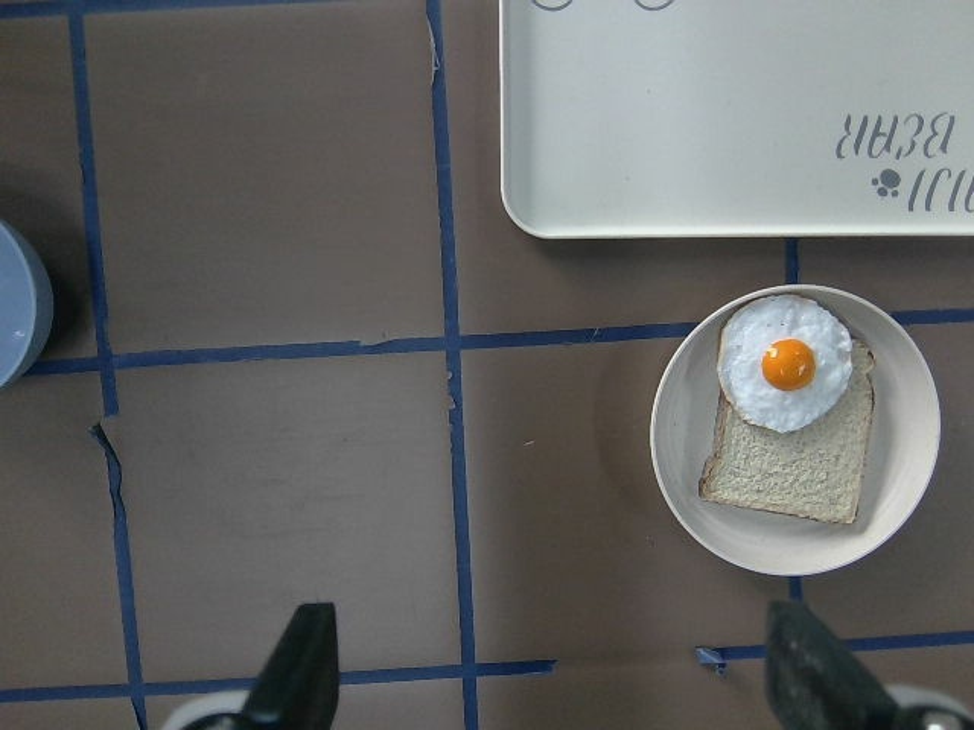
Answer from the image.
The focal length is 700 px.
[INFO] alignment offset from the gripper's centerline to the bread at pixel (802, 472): Right by 8.0 inches, then down by 2.0 inches.
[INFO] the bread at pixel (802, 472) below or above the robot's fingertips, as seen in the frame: Above.
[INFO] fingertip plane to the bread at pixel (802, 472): 12.7 inches.
